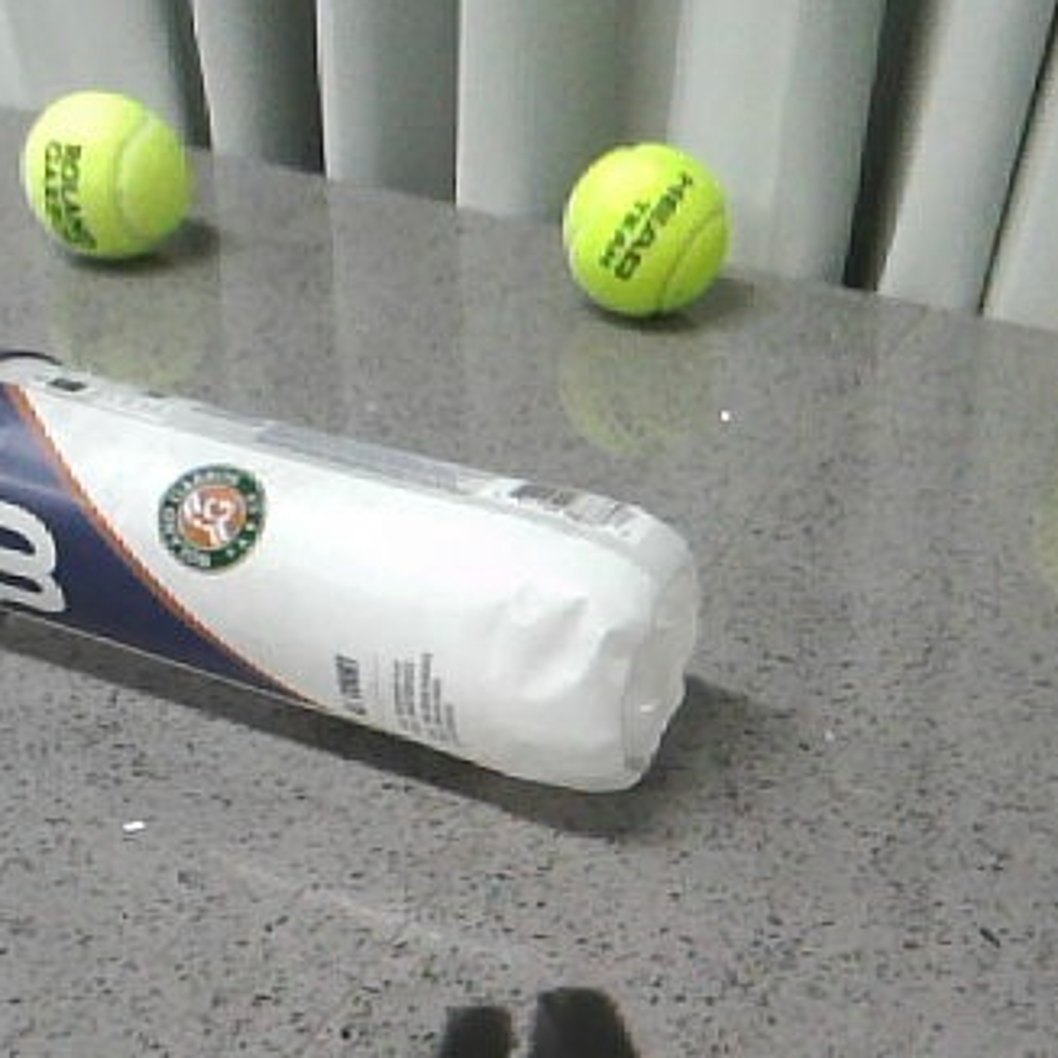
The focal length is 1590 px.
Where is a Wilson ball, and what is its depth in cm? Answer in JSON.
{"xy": [648, 228], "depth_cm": 62.3}
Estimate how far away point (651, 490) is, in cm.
55.1
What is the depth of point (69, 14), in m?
0.817
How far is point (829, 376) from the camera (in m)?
0.625
